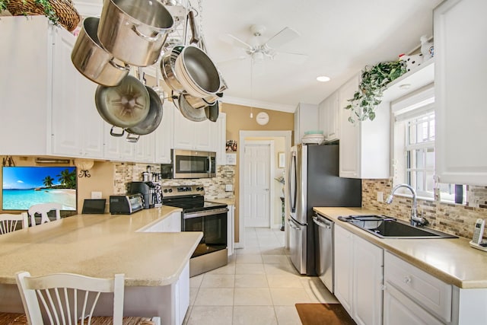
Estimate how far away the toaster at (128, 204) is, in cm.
262.5
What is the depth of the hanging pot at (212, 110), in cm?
187.3
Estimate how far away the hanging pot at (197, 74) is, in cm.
133.3
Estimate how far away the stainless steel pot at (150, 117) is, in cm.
180.1
